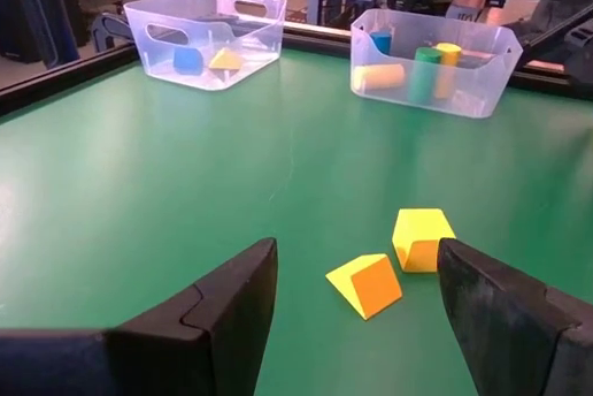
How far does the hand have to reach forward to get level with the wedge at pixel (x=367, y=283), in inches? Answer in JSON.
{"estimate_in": 3.6}
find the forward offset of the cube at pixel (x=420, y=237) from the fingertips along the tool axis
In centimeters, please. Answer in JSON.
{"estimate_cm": 11.1}
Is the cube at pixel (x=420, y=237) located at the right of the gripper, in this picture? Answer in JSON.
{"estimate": true}
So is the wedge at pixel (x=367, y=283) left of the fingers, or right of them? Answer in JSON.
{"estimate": "right"}
